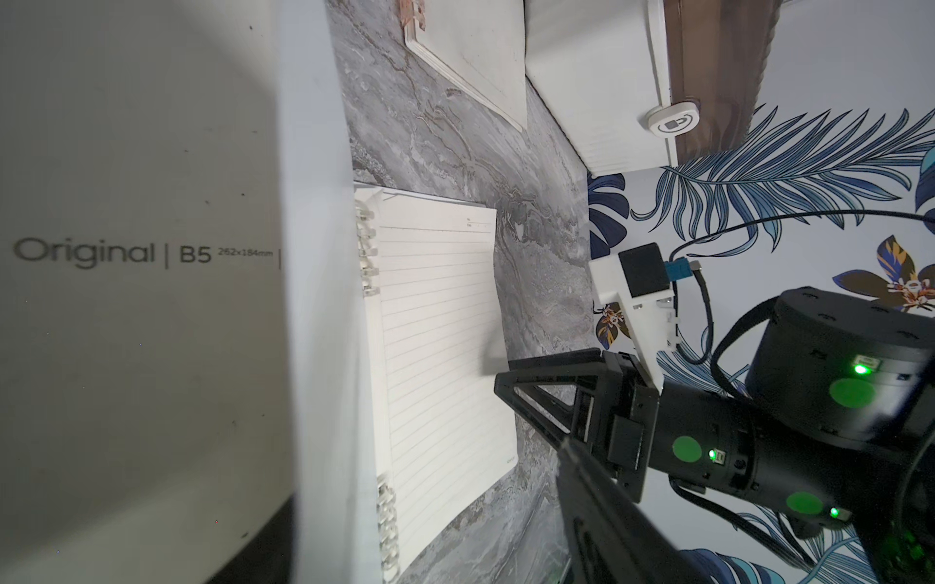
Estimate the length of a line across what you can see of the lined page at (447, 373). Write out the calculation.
Actual size: about 21.4 cm
Edge pixels: (436, 200), (457, 514)
Size in the image = sqrt((457 - 436)^2 + (514 - 200)^2) = 315 px
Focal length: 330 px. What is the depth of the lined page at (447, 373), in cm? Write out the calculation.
Distance = focal length * actual size / size in the image = 330 * 21.4 / 315 = 22.4 cm
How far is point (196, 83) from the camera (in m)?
0.118
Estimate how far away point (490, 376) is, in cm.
28.7
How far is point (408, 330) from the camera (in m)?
0.203
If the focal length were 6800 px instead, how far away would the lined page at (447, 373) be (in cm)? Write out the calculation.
Distance = focal length * actual size / size in the image = 6800 * 21.4 / 315 = 462.0 cm
